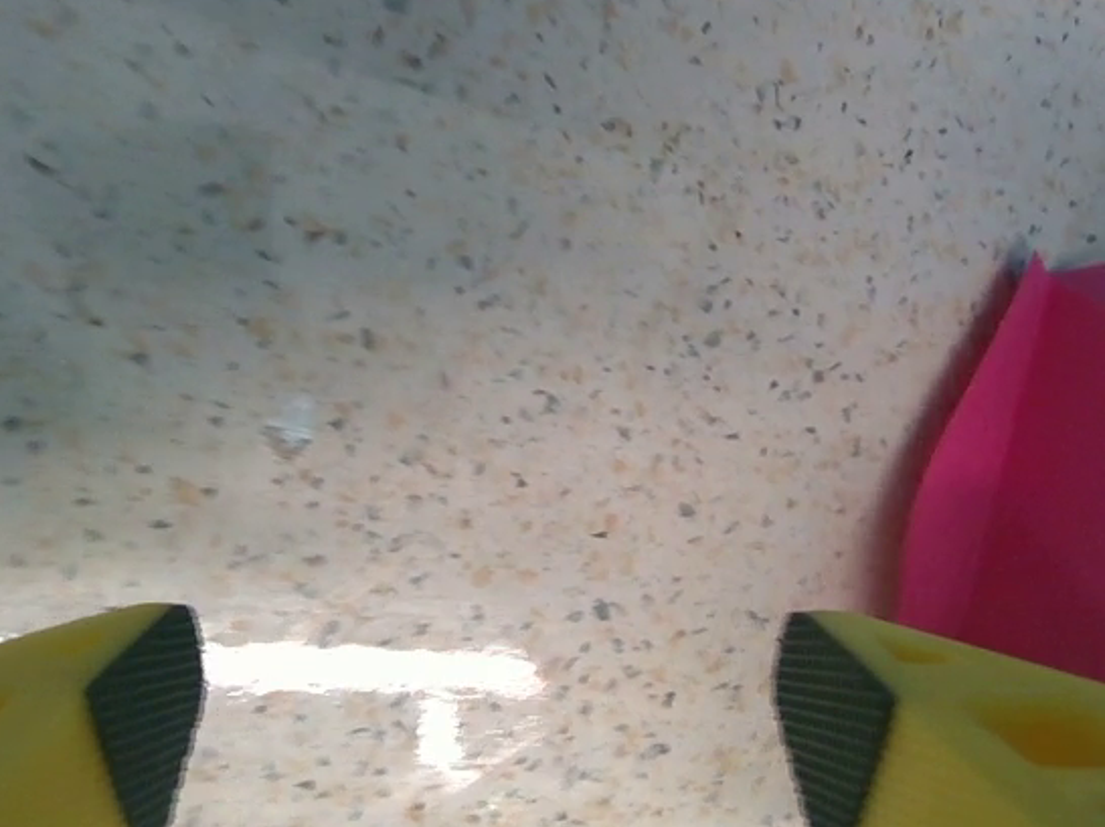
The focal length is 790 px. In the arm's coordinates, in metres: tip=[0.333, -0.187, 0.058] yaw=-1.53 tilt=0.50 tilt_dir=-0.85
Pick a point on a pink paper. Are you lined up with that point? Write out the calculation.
Pink paper: at (1035, 460)
Spot straight below the gripper: (381, 512)
Gap right in the picture ≈ 0.146 m
Gap up in the picture ≈ -0.004 m
Picture right, in the arm's axes = (cos(yaw), sin(yaw)) = (cos(-1.53), sin(-1.53)) = (0.041, -0.999)
Picture up, in the arm's axes = (-sin(yaw), cos(yaw)) = (0.999, 0.041)
Move = gap right × picture right + gap up × picture up = 0.146 × (0.041, -0.999) + (-0.004) × (0.999, 0.041) = (0.002, -0.146) m
New position = tip + move = (0.333, -0.187) + (0.002, -0.146) = (0.335, -0.333) m
Distance to move = √(0.002² + (-0.146)²) = 0.146 m
Lined up (within 0.02 m)? 0.146 ≥ 0.02, so no
